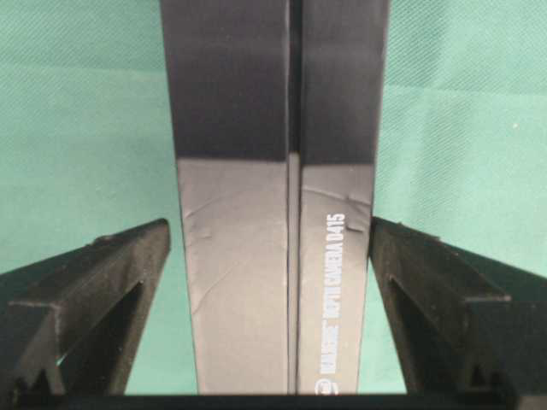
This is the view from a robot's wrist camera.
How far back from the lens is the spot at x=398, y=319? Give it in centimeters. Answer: 14 cm
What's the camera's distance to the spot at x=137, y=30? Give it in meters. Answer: 0.21 m
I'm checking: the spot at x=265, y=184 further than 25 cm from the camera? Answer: No
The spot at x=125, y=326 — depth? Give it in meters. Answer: 0.13 m
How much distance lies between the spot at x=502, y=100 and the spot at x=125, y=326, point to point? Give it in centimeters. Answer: 18 cm
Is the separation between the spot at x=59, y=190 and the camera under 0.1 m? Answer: No
